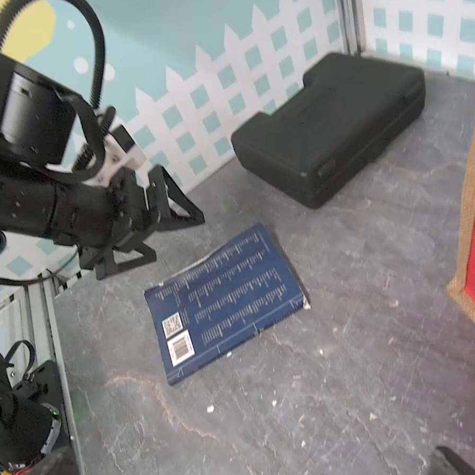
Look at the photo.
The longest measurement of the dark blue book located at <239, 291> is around 7 inches.
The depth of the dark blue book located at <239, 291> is 18 inches.
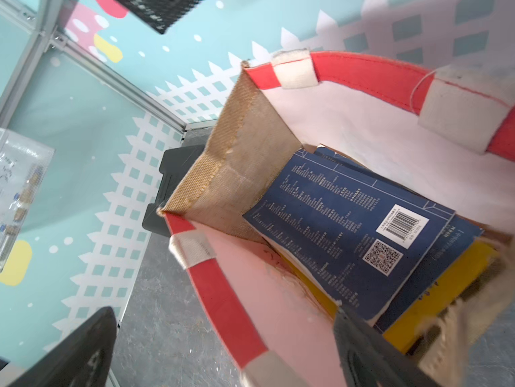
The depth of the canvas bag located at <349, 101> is 8 inches.
